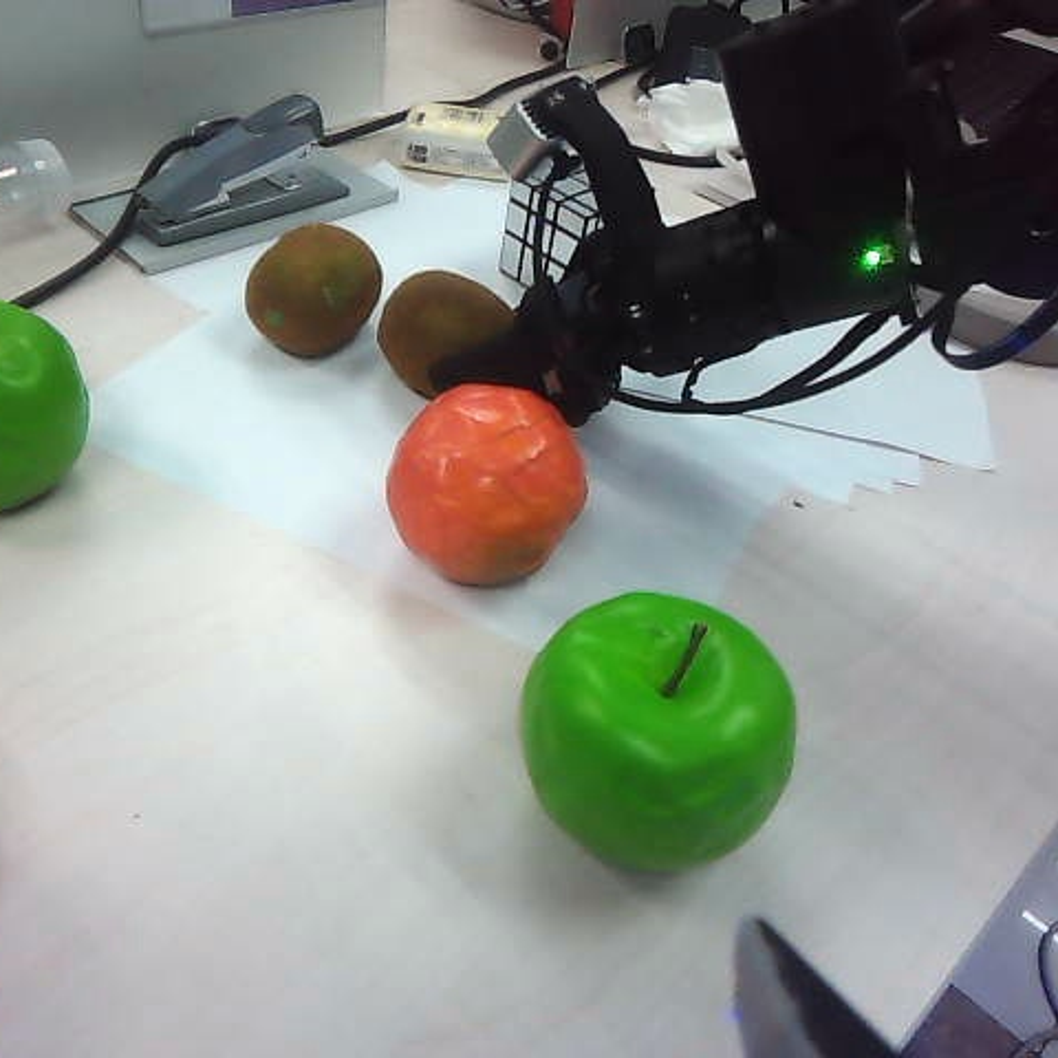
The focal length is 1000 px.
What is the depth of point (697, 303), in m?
0.380
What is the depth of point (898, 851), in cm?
33.0
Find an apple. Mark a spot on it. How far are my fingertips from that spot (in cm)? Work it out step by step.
Where the fingertips would meet: pixel (346, 932), depth ≈ 9.5 cm
Apple: pixel (657, 704), depth ≈ 28.1 cm
Forward = object depth - fingertip depth = 28.1 - 9.5 = 18.6 cm
Right of the fingertips ≈ 6.9 cm
Down from the fingertips ≈ 1.0 cm
Distance = √(forward² + right² + down²) = √(18.6² + 6.9² + 1.0²) = 19.9 cm
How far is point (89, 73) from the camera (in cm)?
57.7
